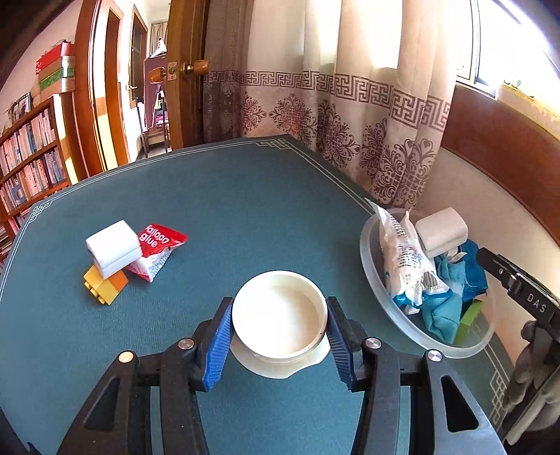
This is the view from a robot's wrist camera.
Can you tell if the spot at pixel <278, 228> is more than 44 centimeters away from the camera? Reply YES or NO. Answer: NO
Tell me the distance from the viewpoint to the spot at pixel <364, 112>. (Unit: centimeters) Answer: 32.0
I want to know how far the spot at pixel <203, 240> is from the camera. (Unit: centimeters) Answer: 25.4
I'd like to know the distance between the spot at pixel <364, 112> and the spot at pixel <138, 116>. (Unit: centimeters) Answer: 304.2
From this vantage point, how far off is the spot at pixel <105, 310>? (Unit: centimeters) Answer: 16.8
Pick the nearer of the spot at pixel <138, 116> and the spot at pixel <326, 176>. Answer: spot at pixel <326, 176>
